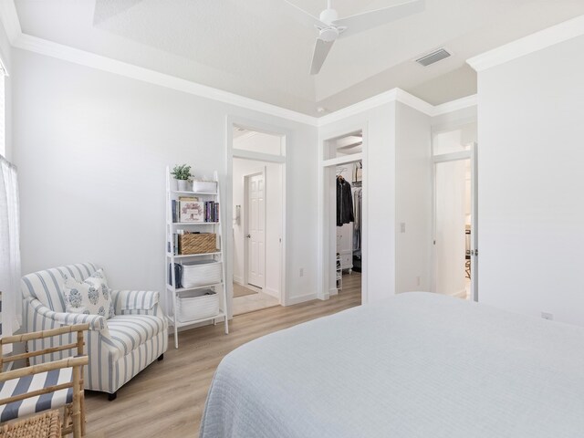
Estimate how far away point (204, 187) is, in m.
3.162
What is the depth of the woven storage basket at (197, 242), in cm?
309.0
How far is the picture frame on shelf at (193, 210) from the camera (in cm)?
310.4
